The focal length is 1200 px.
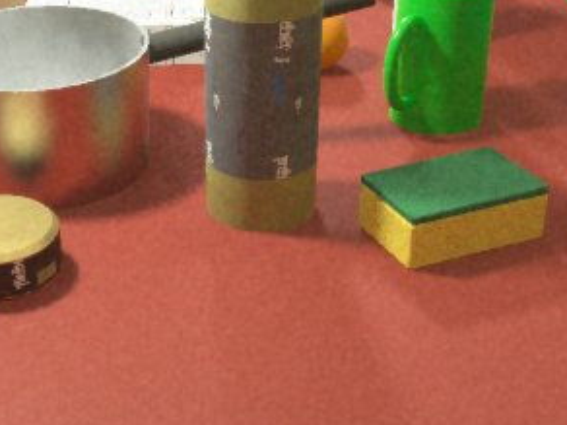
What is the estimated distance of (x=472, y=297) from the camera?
757 millimetres

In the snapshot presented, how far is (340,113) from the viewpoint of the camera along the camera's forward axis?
3.233 feet

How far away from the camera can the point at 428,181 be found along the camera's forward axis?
804 millimetres

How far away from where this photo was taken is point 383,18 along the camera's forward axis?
117.3 cm

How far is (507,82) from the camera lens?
1.04 m

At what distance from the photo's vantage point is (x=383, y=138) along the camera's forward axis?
37.25 inches

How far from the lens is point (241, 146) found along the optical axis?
0.79 meters

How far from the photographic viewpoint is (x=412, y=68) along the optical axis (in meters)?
0.94

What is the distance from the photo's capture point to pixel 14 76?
95.1 cm
